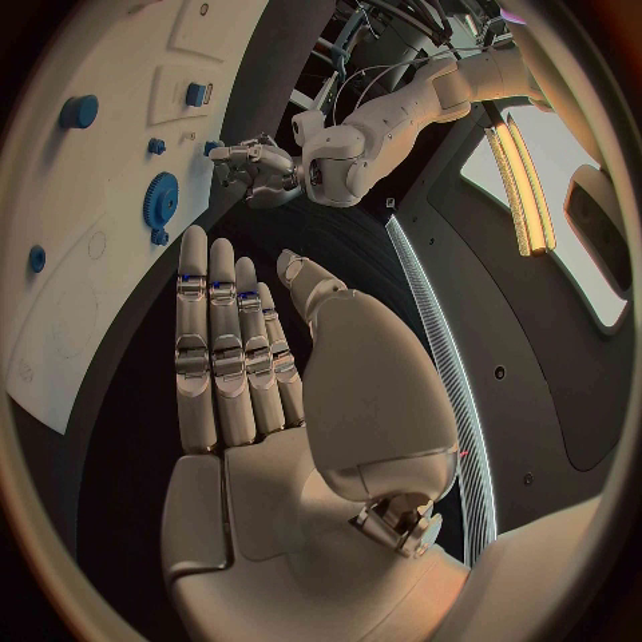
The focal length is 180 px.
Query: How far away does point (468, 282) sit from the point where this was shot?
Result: 1.39 m.
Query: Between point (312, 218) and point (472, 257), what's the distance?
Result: 1.68 m.
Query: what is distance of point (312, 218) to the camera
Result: 1.62 m.
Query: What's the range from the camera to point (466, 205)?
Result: 1.52 m.
